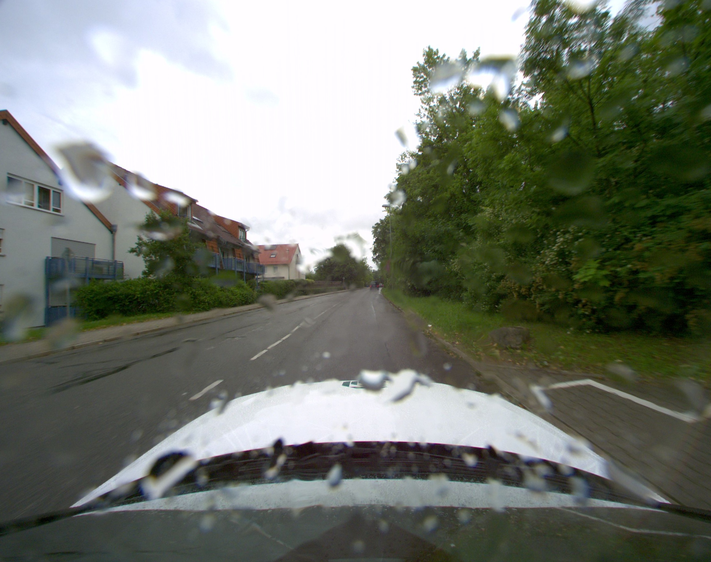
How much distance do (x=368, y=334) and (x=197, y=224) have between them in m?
21.6

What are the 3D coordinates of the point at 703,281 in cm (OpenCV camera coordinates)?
(486, 3, 377)

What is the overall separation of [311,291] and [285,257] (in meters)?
14.4

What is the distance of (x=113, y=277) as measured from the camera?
679 inches

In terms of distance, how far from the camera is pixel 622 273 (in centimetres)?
464

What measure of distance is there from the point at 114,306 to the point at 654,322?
21077 mm

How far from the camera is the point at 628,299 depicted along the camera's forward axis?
4.95m

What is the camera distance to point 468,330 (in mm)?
6838

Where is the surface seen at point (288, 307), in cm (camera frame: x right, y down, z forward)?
(-490, 189, 1818)

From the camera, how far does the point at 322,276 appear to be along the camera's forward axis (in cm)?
7639

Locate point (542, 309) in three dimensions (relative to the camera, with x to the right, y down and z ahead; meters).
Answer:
(4.46, 0.73, 6.50)

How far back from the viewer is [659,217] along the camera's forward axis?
452 centimetres

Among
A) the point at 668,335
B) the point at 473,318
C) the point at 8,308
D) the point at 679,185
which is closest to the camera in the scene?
the point at 668,335

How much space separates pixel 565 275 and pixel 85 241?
25007mm

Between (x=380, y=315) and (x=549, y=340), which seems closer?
(x=549, y=340)

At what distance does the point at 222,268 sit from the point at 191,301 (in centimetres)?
930

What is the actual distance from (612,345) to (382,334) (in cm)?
487

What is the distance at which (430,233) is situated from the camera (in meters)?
16.2

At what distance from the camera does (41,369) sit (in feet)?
18.1

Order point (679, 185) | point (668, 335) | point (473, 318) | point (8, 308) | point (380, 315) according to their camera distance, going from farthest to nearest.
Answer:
1. point (8, 308)
2. point (380, 315)
3. point (473, 318)
4. point (679, 185)
5. point (668, 335)

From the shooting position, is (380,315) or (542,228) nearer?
(542,228)

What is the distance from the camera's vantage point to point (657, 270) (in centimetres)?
400
